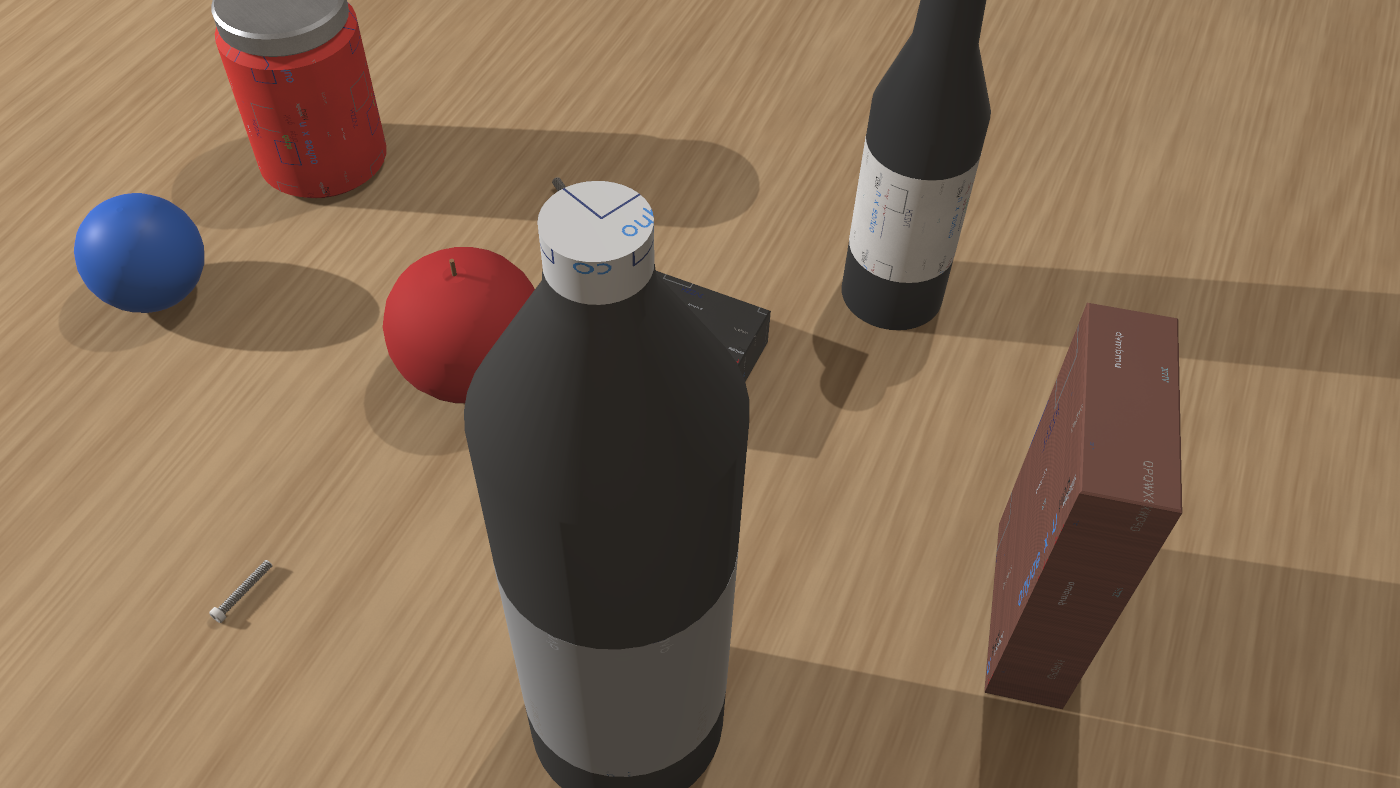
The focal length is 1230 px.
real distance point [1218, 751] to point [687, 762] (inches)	9.6
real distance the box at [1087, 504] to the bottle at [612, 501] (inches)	7.5
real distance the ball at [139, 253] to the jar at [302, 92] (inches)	5.0
